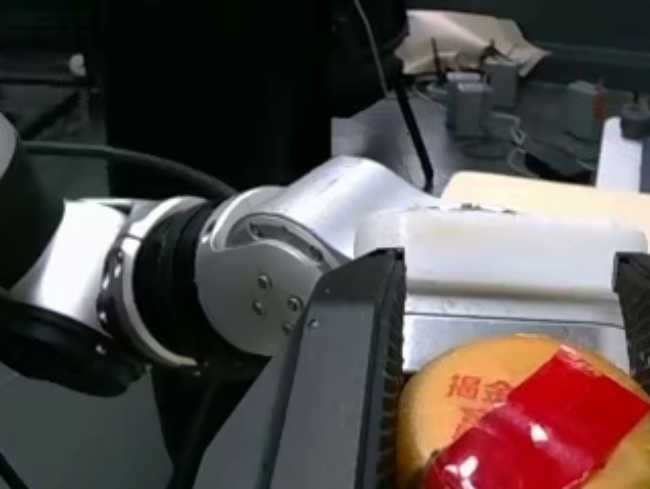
Question: Is the spot at pixel (x=565, y=267) less than 5 centimeters away from where the picture was taken? Format: JSON
Answer: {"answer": false}

Question: dist the spot at pixel (x=565, y=267) to the spot at pixel (x=74, y=250)? Give it in cm. Format: JSON
Answer: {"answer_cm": 23.5}

Question: Guess how far the spot at pixel (x=86, y=262) is from the lens. Give it in cm. Format: JSON
Answer: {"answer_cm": 31.7}

